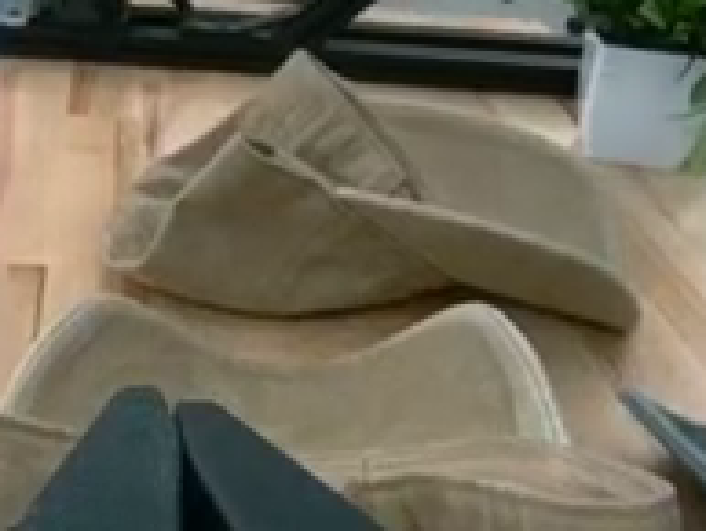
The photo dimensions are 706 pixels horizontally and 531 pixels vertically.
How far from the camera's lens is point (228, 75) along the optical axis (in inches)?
30.35

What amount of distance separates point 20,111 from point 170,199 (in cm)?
22.4

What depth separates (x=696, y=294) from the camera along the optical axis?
23.25 inches

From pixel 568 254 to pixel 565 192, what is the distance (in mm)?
61

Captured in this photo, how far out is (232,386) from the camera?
1.400 feet

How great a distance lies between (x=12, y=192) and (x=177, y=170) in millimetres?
125

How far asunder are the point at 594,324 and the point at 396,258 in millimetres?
106

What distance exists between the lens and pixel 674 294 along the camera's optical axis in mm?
587

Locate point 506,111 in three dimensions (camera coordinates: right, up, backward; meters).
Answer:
(0.091, 0.097, -0.785)

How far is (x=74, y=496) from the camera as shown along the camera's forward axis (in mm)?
80

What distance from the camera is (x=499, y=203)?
0.537 metres

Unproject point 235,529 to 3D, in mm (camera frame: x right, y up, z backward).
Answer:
(-8, -18, -79)

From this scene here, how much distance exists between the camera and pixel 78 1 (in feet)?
2.372

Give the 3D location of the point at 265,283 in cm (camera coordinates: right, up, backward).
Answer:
(-3.7, -0.7, -48.1)

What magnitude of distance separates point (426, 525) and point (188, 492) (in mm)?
240

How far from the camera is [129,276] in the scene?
1.664ft

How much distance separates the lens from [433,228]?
0.481 meters
